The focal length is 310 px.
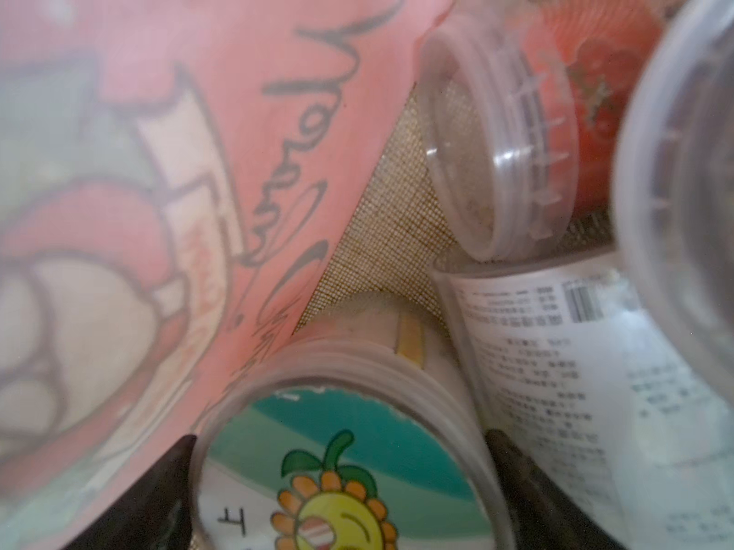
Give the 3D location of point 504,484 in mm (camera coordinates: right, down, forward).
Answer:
(35, 51, 83)

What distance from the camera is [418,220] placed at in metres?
0.125

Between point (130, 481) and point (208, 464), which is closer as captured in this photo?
point (208, 464)

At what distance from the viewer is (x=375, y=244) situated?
13.1 centimetres

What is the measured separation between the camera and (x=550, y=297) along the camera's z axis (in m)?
0.082

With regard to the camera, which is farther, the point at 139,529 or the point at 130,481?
the point at 130,481

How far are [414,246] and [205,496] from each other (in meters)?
0.102

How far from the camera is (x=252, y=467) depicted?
72mm

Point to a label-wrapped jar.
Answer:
(570, 381)

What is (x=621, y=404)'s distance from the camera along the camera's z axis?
83mm

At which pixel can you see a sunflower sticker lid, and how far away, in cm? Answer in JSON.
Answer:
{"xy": [332, 475], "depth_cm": 7.0}

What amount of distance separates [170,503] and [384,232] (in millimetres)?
105

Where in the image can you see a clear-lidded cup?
(498,157)

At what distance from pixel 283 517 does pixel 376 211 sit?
0.323 ft

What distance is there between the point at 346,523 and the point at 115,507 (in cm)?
5.1

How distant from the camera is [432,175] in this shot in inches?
4.51

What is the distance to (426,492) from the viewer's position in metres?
0.069

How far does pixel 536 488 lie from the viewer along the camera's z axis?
0.241 ft

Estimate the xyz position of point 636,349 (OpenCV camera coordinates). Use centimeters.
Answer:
(6.4, 1.7, 8.0)
